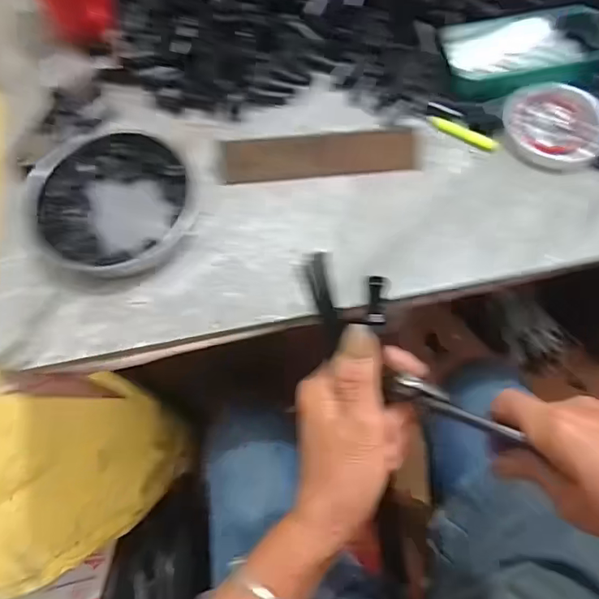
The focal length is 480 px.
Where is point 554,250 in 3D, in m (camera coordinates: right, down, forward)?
(0.224, -0.043, 0.410)

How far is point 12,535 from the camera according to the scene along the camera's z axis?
78.1cm

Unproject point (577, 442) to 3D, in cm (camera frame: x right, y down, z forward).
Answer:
(13.7, 7.1, 22.2)

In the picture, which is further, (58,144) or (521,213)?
(58,144)

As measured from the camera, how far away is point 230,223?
17.41 inches

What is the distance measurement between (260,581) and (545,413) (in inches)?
7.33

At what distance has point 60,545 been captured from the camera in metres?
0.79

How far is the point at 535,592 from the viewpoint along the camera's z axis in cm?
42.5

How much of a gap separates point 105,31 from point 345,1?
256 millimetres

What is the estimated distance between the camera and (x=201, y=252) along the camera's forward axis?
43.6 cm

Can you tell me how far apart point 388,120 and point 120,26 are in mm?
308

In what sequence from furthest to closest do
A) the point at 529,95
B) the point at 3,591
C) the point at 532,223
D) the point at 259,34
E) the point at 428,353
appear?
the point at 428,353 → the point at 3,591 → the point at 259,34 → the point at 529,95 → the point at 532,223

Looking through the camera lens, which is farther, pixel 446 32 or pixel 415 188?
pixel 446 32

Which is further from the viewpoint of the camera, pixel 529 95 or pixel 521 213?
pixel 529 95

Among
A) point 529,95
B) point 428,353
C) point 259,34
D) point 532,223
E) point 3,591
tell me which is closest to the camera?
point 532,223

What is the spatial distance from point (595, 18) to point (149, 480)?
889mm

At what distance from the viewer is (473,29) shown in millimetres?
488

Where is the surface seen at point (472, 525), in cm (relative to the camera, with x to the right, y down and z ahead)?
(17.8, 23.3, 46.7)

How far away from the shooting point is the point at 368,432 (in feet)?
0.89

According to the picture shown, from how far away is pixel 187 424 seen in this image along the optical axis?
0.95 meters

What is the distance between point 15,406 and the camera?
809 millimetres

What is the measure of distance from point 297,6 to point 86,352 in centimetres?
40.9

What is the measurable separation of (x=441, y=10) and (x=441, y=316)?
78.1 centimetres
